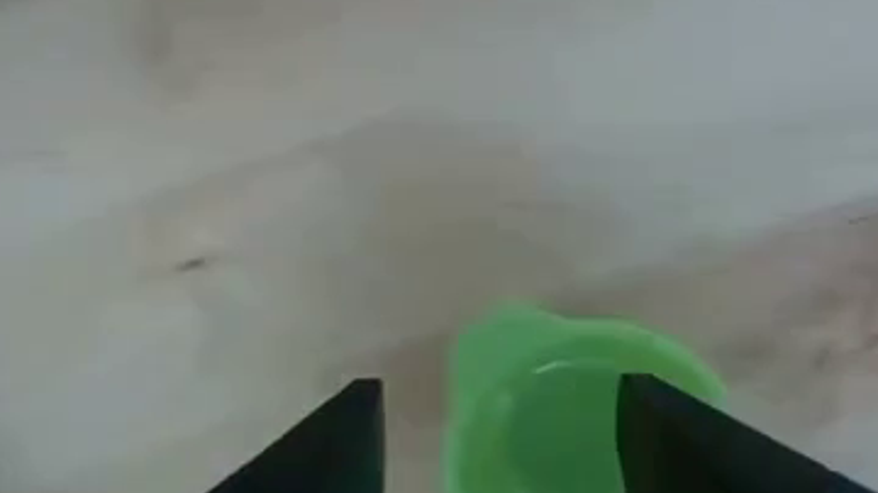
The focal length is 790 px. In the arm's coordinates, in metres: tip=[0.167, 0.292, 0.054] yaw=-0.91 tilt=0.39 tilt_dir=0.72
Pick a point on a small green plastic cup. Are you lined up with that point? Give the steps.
Small green plastic cup: pixel (535, 486)
Where the gripper would land: (487, 384)
Gap right in the picture ≈ 0.009 m
Gap up in the picture ≈ -0.020 m
Picture right, in the arm's axes = (cos(yaw), sin(yaw)) = (cos(-0.91), sin(-0.91)) = (0.614, -0.790)
Picture up, in the arm's axes = (-sin(yaw), cos(yaw)) = (0.790, 0.614)
Move = gap right × picture right + gap up × picture up = 0.009 × (0.614, -0.790) + (-0.020) × (0.790, 0.614) = (-0.010, -0.019) m
Goal = tip + move = (0.167, 0.292) + (-0.010, -0.019) = (0.157, 0.273) m
Distance to move = √((-0.010)² + (-0.019)²) = 0.021 m
Lined up (within 0.02 m)? 0.021 ≥ 0.02, so no
